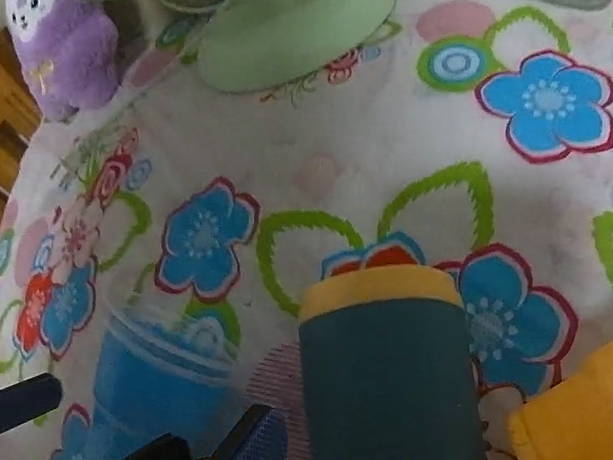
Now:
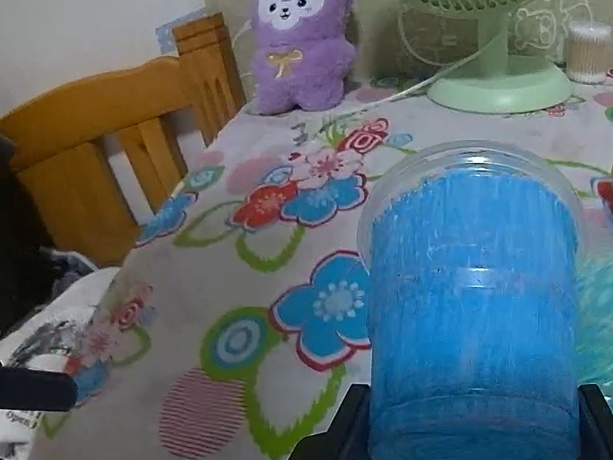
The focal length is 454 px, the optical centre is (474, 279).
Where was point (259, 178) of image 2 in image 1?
[32, 260]
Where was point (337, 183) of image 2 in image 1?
[76, 276]
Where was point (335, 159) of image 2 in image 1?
[81, 224]
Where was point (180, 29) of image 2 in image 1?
out of view
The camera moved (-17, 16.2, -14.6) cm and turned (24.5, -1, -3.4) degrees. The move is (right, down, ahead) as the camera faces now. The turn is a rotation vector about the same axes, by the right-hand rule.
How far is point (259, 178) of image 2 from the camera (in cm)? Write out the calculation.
Same point in image 1: (32, 260)
Lens distortion: too large to triangulate
Depth ≈ 38.6 cm
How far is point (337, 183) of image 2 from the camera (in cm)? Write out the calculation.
Same point in image 1: (76, 276)
Lens distortion: too large to triangulate
Depth ≈ 36.9 cm
